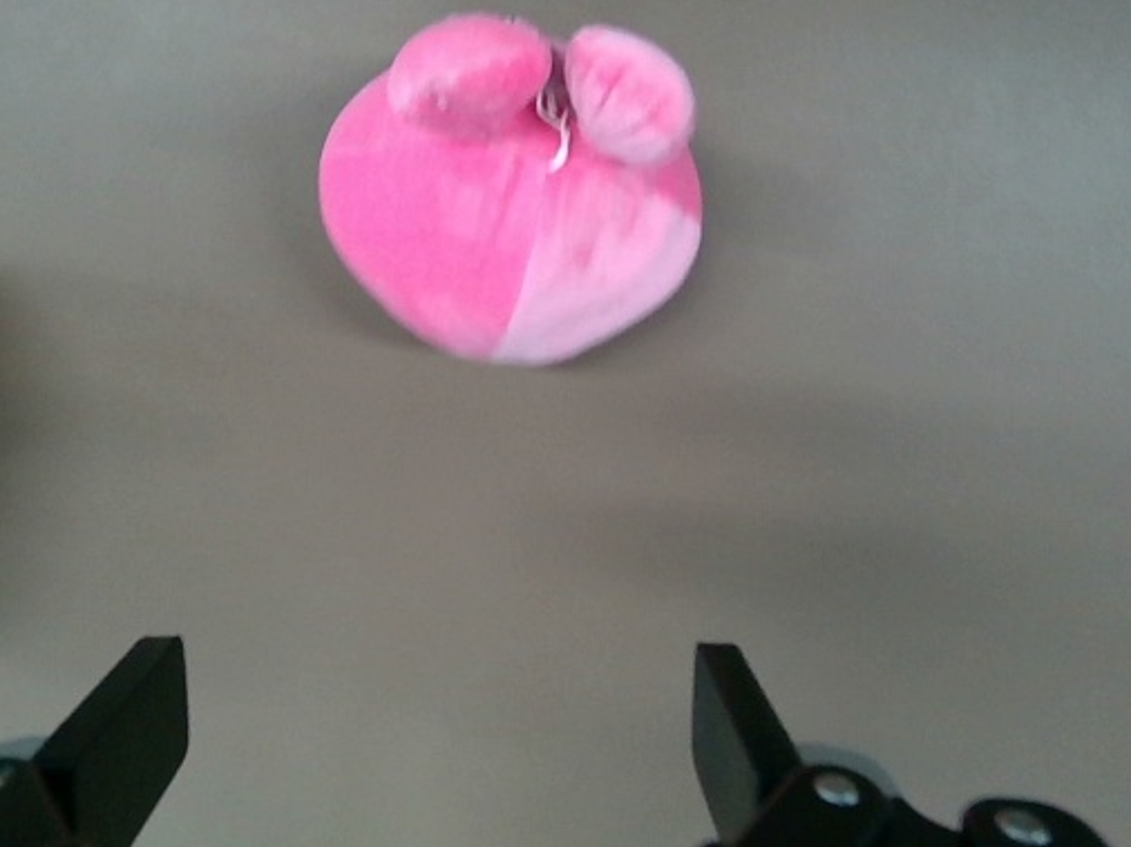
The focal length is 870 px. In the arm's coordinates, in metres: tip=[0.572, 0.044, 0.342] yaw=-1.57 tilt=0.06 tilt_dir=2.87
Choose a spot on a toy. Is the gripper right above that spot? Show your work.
Toy: pixel (508, 184)
Going straight down, the gripper lands at: (490, 351)
Offset right in the picture ≈ 0.012 m
Offset up in the picture ≈ 0.093 m
Picture right, in the arm's axes = (cos(yaw), sin(yaw)) = (cos(-1.57), sin(-1.57)) = (0.001, -1.000)
Picture up, in the arm's axes = (-sin(yaw), cos(yaw)) = (1.000, 0.001)
Move = offset right * picture right + offset up * picture up = 0.012 * (0.001, -1.000) + 0.093 * (1.000, 0.001) = (0.093, -0.012) m
New position = tip + move = (0.572, 0.044) + (0.093, -0.012) = (0.665, 0.032) m
Distance to move = sqrt(0.093^2 + (-0.012)^2) = 0.094 m
Lined up (within 0.02 m)? 0.094 >= 0.02, so no
